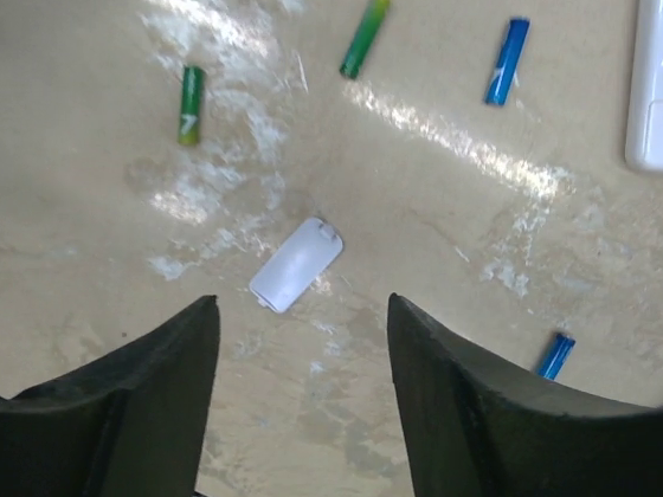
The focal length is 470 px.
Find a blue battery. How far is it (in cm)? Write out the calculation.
Pixel: (512, 50)
Edge pixels: (494, 104), (522, 17)
Size in the image = √((522 − 494)² + (104 − 17)²) = 91 px
Real size ≈ 4.4 cm
Distance = focal length × real size ÷ size in the image = 470 × 4.4 ÷ 91 = 22.7 cm
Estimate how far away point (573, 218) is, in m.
0.258
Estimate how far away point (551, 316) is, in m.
0.270
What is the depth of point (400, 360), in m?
0.125
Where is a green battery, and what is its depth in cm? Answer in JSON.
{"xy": [380, 2], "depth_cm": 23.8}
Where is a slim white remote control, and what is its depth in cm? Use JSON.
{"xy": [650, 135], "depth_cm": 22.9}
